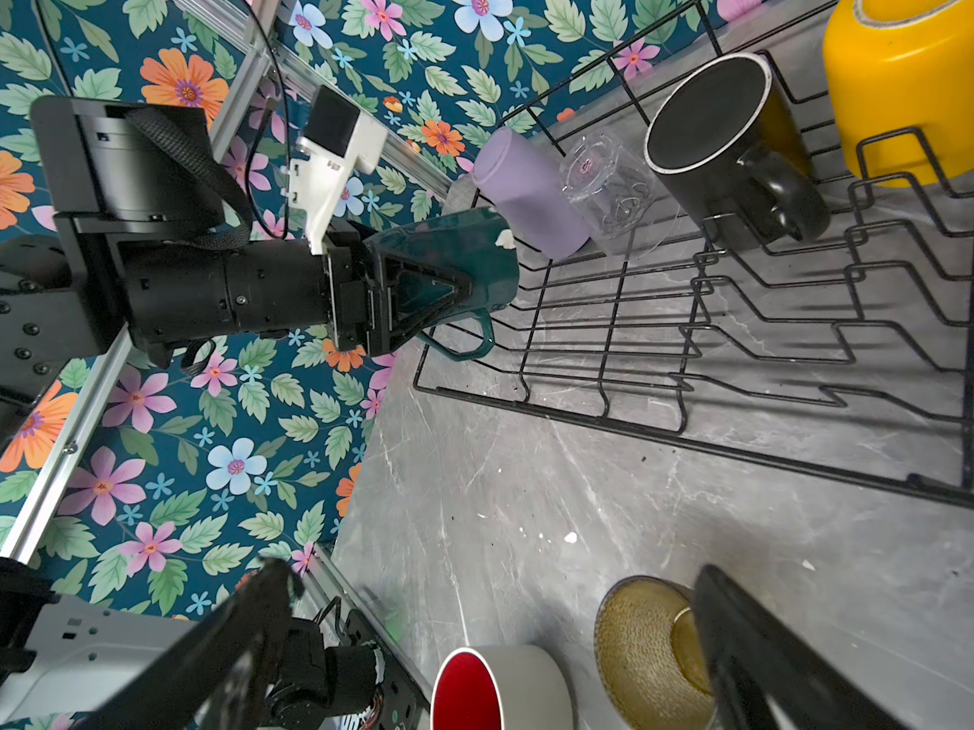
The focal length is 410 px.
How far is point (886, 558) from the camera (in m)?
0.225
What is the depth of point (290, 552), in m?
0.746
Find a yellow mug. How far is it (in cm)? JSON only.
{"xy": [931, 64], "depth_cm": 19.0}
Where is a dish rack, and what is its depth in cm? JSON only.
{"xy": [842, 358], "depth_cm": 26.8}
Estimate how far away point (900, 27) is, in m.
0.191
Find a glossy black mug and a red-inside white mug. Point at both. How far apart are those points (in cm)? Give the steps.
Glossy black mug: at (728, 157), depth ≈ 24.6 cm
Red-inside white mug: at (501, 688), depth ≈ 28.6 cm
Gap in the image plane ≈ 35.6 cm
Depth gap = 28.6 - 24.6 = 4.0 cm
Straight-line distance = √(gap in the image plane² + depth gap²) = √(35.6² + 4.0²) = 35.8 cm
